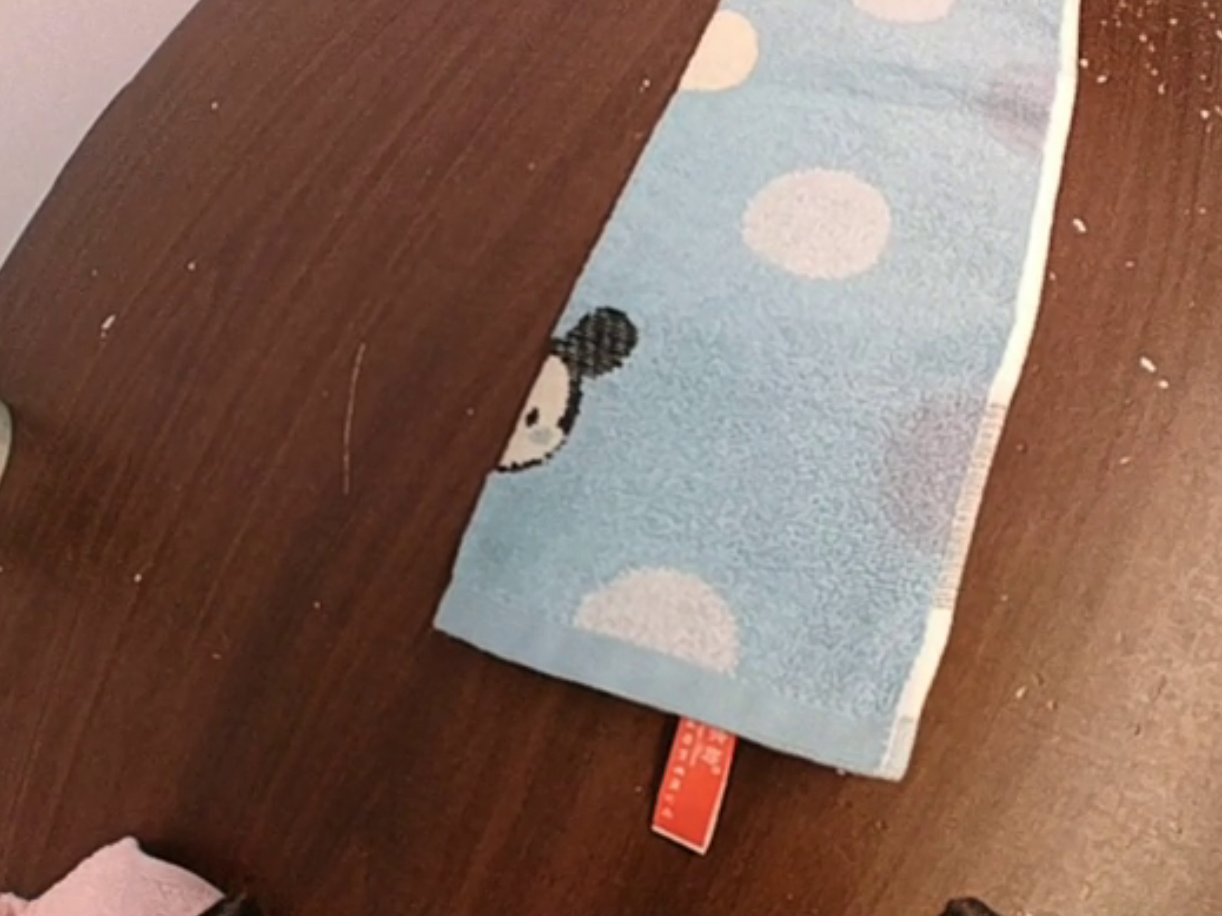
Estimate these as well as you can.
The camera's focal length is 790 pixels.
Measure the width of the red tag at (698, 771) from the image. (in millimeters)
About 15 mm, judging by the image.

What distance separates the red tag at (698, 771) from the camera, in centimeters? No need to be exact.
Roughly 18 cm from the viewpoint.

